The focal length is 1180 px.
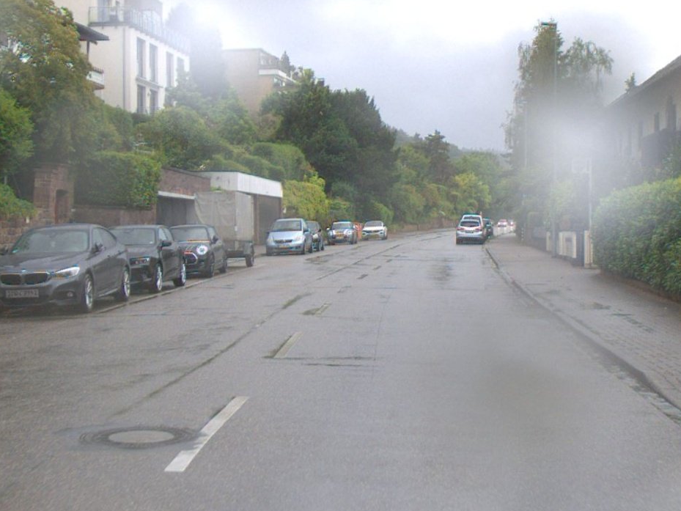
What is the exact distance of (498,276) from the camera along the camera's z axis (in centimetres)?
2978

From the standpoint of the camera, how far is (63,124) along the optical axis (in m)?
38.5

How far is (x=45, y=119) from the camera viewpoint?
36029mm

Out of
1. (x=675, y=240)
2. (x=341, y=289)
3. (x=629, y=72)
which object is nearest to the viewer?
(x=675, y=240)

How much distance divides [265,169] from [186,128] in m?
10.8

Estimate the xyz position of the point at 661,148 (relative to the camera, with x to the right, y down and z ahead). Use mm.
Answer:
(12400, -3934, 45060)

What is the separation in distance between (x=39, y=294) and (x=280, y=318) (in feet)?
14.9

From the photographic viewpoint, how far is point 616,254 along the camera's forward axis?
27948mm

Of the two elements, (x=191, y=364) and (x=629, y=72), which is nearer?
(x=191, y=364)

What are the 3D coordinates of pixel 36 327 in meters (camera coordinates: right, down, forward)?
(-5.07, 1.14, 20.10)

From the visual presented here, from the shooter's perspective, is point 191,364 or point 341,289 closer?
point 191,364

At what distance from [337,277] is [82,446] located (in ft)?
68.9

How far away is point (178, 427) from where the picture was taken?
28.7 ft

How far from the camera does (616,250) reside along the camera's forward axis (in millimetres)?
28127

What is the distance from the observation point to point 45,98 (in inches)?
1429

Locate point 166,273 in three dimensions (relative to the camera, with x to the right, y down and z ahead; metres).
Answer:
(-3.85, 0.37, 26.46)

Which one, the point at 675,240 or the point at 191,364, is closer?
the point at 191,364

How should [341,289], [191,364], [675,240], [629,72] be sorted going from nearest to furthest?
[191,364] < [675,240] < [341,289] < [629,72]

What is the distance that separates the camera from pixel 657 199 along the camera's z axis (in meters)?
22.7

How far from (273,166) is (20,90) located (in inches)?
1512

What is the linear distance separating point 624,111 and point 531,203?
38.9 ft

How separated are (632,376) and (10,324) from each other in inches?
450

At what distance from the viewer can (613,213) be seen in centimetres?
2778
